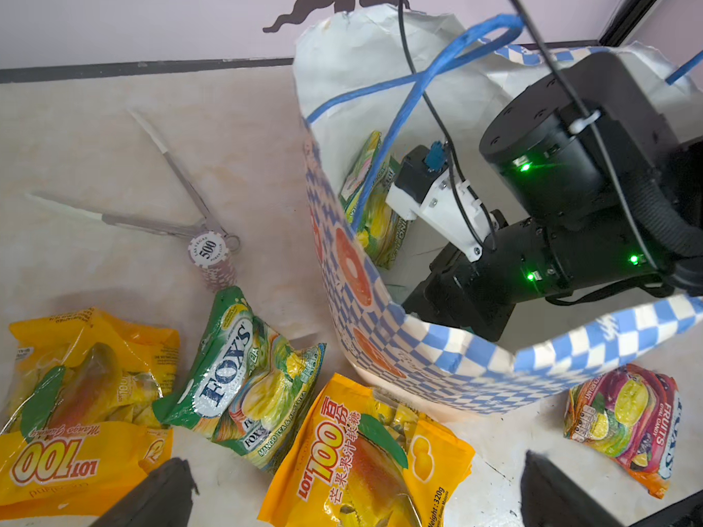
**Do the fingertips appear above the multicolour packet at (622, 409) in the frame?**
No

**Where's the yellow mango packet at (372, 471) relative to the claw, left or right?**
Right

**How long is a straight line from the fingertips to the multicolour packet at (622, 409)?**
42.7 centimetres

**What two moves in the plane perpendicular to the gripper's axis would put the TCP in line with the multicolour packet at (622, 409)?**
Right: 30.3 centimetres / down: 20.3 centimetres

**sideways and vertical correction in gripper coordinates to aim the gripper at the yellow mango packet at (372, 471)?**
Right: 1.8 centimetres / down: 18.1 centimetres

